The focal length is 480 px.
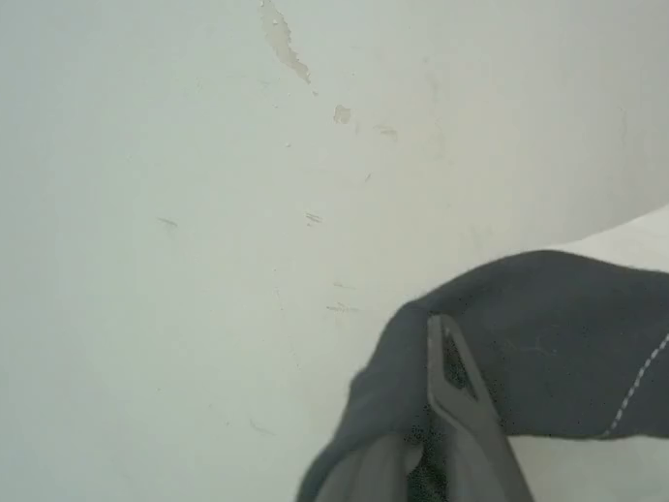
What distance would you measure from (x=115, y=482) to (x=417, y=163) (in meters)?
0.374

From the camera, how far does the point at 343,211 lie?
40.0 cm

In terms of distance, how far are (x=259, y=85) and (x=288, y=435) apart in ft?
1.012

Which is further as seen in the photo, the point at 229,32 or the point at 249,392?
the point at 249,392

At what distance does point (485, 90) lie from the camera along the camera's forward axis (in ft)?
1.180

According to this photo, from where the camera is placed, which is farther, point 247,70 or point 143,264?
point 143,264

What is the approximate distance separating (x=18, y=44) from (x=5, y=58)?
0.015 metres

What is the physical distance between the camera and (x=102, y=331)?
0.423m

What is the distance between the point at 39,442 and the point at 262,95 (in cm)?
33.1

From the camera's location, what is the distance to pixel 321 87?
0.366m

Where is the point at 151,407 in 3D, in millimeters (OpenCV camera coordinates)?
(-151, 132, 439)

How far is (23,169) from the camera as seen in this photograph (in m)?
0.409

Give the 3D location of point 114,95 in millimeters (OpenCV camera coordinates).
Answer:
(-158, -114, 391)

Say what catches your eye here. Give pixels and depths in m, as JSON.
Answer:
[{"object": "pale wall", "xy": [112, 212], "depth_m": 0.414}]

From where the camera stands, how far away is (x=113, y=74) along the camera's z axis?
1.264ft

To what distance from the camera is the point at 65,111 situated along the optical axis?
400 mm

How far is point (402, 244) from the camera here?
1.322 ft
